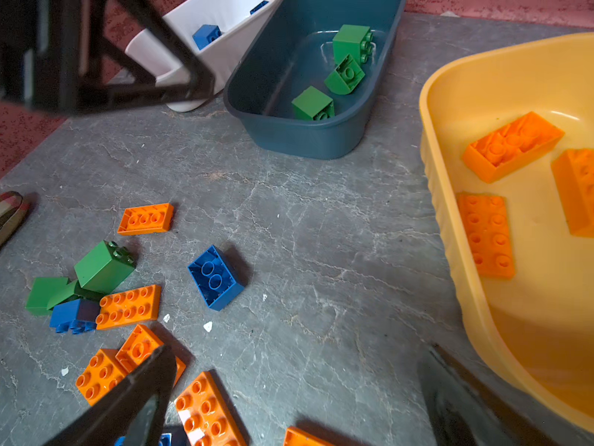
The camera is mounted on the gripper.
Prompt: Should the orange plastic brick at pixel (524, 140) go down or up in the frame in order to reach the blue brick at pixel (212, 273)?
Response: down

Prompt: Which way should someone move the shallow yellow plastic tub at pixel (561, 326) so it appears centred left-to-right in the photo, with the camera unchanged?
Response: left

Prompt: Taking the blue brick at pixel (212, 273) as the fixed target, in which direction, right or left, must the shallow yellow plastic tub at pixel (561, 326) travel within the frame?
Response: left

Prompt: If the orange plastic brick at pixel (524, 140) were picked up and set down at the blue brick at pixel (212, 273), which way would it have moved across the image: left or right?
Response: left

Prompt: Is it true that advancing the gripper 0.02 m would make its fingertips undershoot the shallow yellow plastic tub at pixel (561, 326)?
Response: Yes.

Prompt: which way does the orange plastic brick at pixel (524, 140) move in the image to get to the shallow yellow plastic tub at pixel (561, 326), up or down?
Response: down

